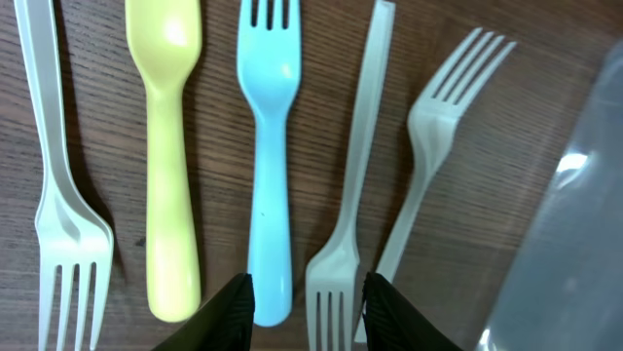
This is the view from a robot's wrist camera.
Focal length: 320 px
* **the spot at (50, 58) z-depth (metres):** 0.11
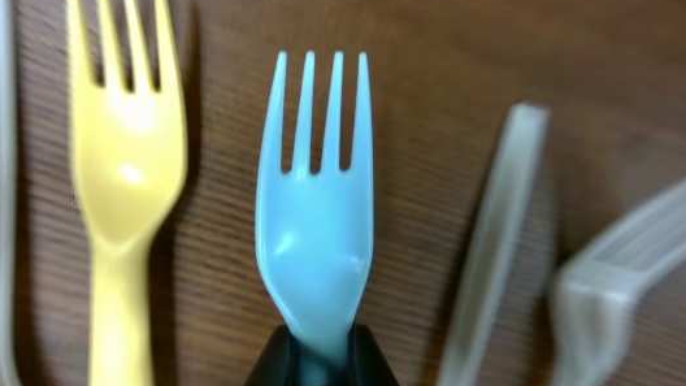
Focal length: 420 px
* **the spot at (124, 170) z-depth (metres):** 0.09
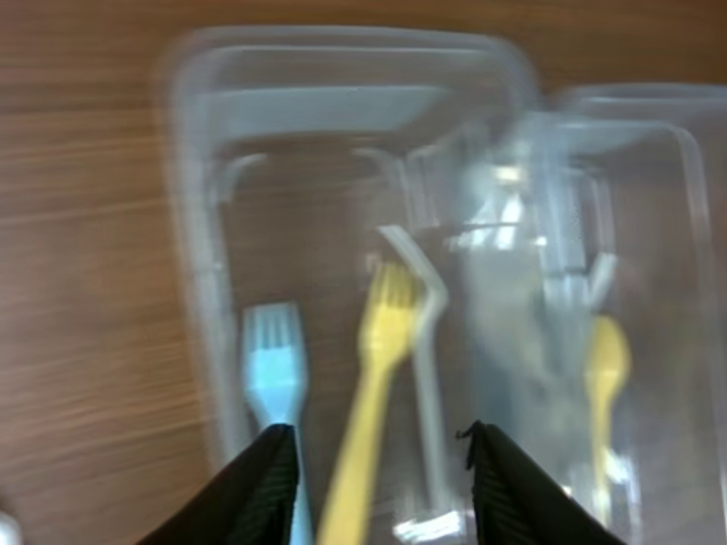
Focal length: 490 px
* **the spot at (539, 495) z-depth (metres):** 0.06
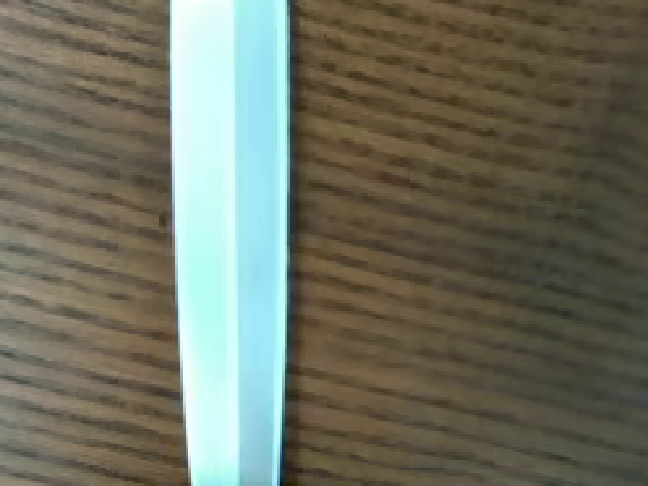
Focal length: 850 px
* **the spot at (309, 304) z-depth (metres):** 0.09
